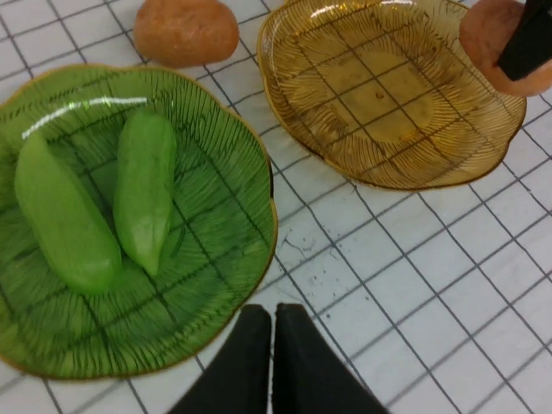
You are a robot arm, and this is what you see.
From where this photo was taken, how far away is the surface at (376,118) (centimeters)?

50.7 centimeters

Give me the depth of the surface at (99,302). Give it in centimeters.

38.5 centimeters

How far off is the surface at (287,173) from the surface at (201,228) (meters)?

0.095 meters

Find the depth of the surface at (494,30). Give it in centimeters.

40.7 centimeters

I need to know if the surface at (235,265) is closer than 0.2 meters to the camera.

no

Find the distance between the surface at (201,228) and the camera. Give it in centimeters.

42.3 centimeters

